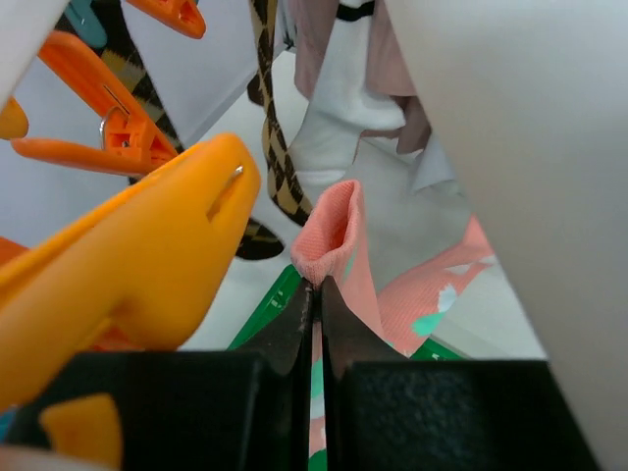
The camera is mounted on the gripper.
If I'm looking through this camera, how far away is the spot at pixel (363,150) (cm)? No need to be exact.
Maybe 63 centimeters.
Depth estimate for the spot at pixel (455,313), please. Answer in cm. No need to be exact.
It's roughly 50 centimeters from the lens.
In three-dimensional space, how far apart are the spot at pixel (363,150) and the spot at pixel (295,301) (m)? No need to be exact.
Roughly 0.54 meters.
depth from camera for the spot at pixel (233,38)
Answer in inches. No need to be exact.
About 27 inches.
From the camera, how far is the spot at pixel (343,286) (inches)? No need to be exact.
About 6 inches.
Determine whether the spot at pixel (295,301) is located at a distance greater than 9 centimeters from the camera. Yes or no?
Yes
